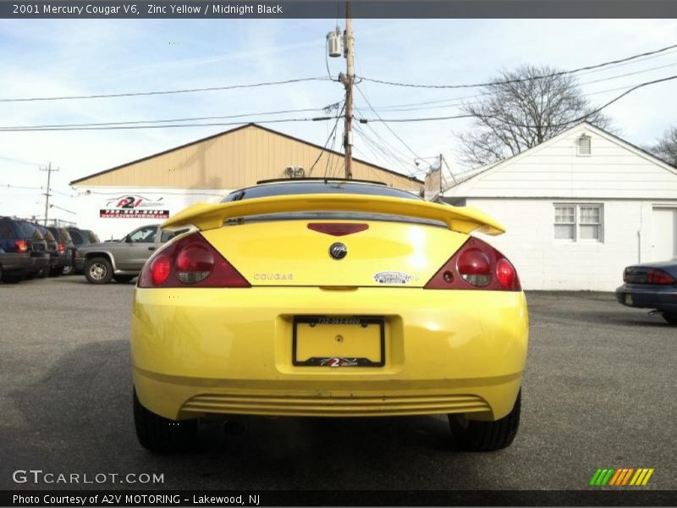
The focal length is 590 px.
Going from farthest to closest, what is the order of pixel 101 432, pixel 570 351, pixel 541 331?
1. pixel 541 331
2. pixel 570 351
3. pixel 101 432

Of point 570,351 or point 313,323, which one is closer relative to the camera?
point 313,323

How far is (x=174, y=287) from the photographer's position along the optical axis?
2.52 meters

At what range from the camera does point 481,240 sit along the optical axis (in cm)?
271

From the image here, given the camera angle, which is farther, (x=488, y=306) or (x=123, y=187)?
(x=123, y=187)

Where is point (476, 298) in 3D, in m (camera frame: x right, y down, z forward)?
(0.59, 0.19, 2.50)

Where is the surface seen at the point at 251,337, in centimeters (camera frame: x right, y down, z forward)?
(-34, 33, 235)

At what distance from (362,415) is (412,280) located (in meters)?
0.59

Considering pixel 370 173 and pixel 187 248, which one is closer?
pixel 187 248

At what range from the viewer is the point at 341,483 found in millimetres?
2617

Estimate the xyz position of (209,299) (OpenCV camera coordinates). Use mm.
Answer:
(-527, 185, 2412)

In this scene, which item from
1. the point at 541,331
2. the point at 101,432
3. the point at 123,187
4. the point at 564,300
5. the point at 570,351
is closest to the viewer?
the point at 101,432

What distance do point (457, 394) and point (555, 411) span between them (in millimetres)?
1759

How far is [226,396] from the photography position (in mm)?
2373

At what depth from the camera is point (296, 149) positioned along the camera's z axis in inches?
1340

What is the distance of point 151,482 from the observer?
259 cm

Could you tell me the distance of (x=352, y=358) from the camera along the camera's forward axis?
238 centimetres

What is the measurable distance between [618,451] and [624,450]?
5 centimetres

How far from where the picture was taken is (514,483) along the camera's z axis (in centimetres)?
265

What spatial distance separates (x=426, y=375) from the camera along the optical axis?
7.78ft

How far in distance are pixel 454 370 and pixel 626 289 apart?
7918mm

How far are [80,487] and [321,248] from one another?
1456mm

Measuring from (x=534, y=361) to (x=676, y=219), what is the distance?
622 inches
